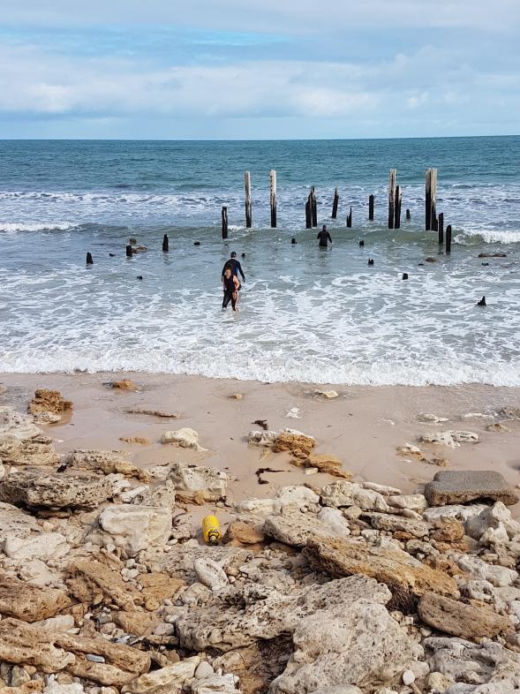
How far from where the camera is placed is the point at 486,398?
1071cm

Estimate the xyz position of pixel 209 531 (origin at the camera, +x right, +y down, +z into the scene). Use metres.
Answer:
(-0.48, 1.76, 6.54)

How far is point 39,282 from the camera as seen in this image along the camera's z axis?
65.2 ft

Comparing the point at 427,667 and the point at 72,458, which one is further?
the point at 72,458

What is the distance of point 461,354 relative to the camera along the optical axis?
12.6 m

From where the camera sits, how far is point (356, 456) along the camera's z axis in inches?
350

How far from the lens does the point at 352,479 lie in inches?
325

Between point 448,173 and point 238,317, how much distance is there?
45493 mm

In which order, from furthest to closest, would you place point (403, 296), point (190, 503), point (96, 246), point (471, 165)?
point (471, 165)
point (96, 246)
point (403, 296)
point (190, 503)

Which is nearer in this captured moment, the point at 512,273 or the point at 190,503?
the point at 190,503

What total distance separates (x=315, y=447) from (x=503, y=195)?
1405 inches

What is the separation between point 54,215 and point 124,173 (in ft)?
86.3

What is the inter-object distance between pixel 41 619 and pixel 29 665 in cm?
68

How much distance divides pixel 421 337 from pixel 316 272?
7961 mm

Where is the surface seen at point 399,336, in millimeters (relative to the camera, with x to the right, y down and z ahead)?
(2871, -211, 13881)

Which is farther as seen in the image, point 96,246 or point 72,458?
point 96,246

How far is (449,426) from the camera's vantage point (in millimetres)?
9736

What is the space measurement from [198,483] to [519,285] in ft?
46.0

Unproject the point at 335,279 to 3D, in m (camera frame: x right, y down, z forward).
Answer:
(2.26, -2.01, 20.15)

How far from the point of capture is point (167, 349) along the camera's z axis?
13435 millimetres

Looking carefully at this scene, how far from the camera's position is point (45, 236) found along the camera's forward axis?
2885 cm

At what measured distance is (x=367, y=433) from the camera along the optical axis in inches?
374

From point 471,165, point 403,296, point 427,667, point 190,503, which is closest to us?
point 427,667
